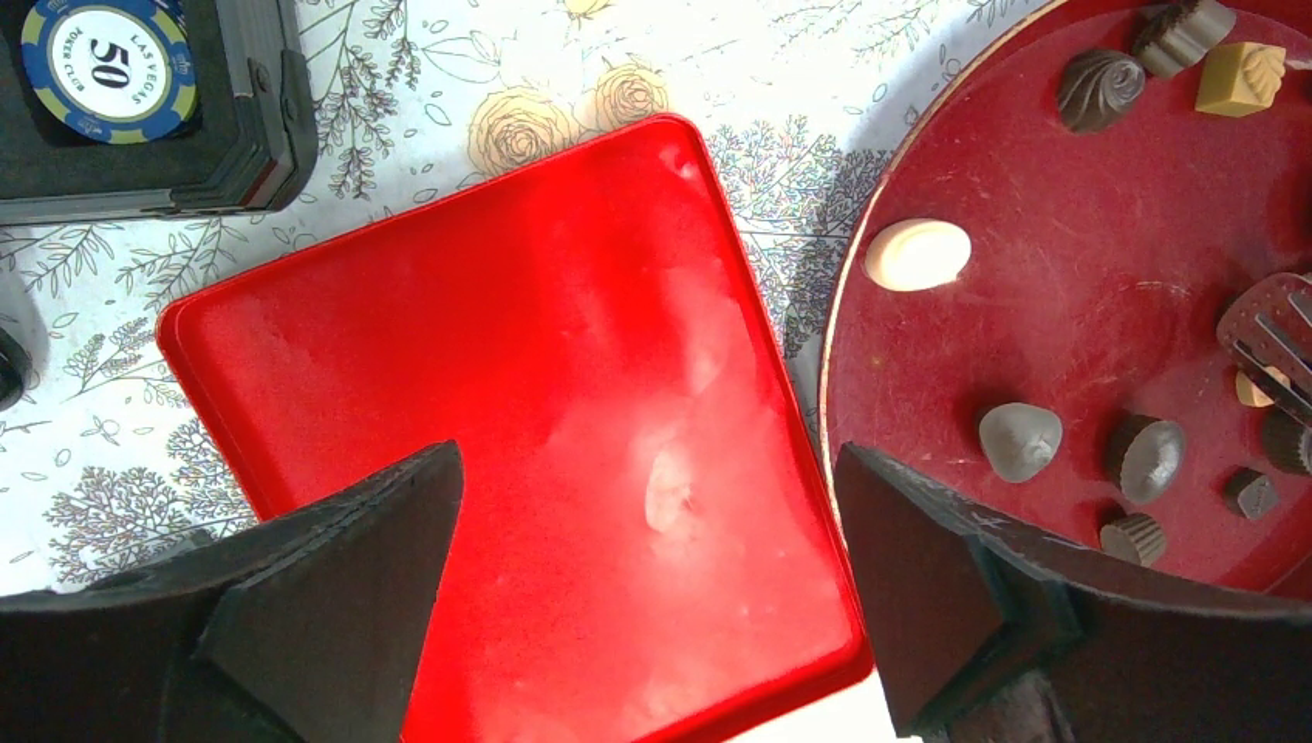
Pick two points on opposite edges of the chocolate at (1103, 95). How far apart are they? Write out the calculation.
True size ≈ 2.8 cm
Edge pixels: (1070, 62), (1123, 115)
Size in the image = √((1123 − 1070)² + (115 − 62)²) = 75 px
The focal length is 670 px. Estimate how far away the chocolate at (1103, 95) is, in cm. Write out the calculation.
Depth = focal length × true size / size in the image = 670 × 2.8 / 75 = 25.0 cm
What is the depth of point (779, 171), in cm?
24.9
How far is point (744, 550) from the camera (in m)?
0.28
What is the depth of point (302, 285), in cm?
23.4
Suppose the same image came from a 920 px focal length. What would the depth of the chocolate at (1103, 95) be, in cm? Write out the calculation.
Depth = focal length × true size / size in the image = 920 × 2.8 / 75 = 34.3 cm
